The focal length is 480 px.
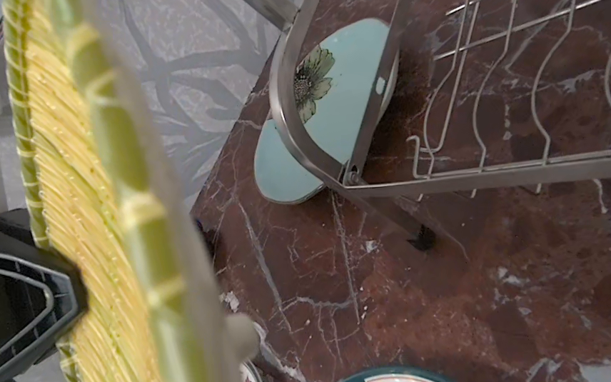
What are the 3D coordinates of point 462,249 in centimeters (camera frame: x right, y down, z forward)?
(9.7, 3.5, 33.2)

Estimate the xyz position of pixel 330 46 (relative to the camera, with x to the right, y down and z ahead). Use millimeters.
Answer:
(24, -152, 549)

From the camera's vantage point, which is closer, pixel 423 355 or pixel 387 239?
pixel 423 355

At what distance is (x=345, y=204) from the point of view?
0.438 m

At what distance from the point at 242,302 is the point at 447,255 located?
22.9 centimetres

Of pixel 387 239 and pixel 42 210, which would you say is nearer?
pixel 42 210

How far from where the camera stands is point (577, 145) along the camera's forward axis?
30.7 cm

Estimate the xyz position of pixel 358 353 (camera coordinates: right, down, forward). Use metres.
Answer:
(0.034, 0.108, 0.357)

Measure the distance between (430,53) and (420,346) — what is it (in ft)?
0.790

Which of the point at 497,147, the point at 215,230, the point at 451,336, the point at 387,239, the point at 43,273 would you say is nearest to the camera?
the point at 43,273

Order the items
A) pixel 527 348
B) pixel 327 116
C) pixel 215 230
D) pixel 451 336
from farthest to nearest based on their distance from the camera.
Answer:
1. pixel 215 230
2. pixel 327 116
3. pixel 451 336
4. pixel 527 348

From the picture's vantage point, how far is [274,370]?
412 millimetres

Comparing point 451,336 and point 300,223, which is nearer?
point 451,336

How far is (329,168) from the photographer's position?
305mm

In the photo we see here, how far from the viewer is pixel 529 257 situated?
0.298m

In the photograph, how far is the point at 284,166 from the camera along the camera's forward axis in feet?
1.725

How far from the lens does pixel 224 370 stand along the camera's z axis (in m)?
0.070

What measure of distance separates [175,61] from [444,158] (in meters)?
0.500

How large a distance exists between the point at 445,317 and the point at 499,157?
105 mm

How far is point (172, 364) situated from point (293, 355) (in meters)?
0.351

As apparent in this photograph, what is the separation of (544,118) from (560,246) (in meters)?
0.084

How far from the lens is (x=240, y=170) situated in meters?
0.633

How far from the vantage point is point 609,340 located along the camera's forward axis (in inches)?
9.92
